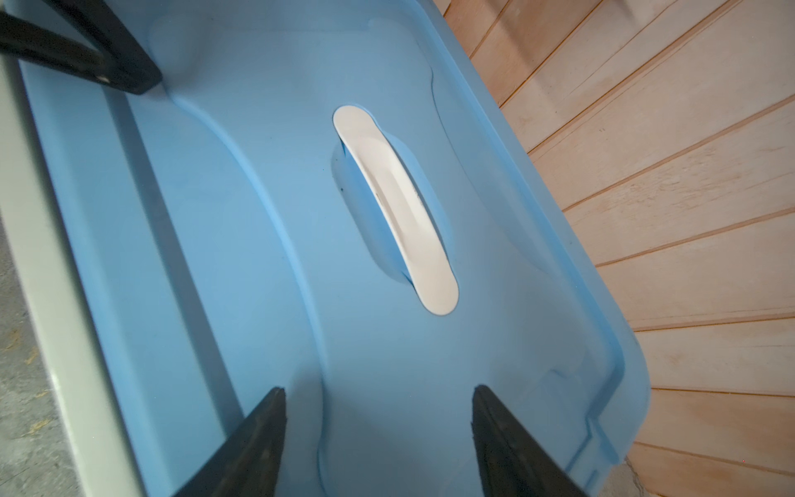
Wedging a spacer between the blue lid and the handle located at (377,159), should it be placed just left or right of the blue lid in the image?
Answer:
right
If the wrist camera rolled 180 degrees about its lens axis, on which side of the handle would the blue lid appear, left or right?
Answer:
right
